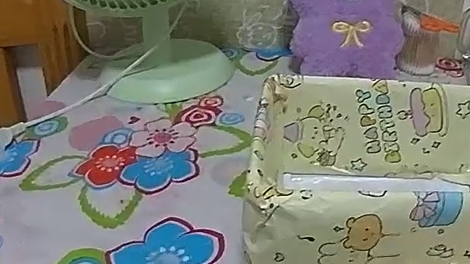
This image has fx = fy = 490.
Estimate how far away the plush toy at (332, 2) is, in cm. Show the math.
Actual size ≈ 13.4 cm
Edge pixels: (289, 5), (396, 0)
Size in pixels = √((396 − 289)² + (5 − 0)²) = 107 px
Distance = focal length × actual size / size in pixels = 490 × 13.4 / 107 = 61.4 cm
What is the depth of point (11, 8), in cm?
60.6
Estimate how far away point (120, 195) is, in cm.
39.7
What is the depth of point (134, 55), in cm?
59.8
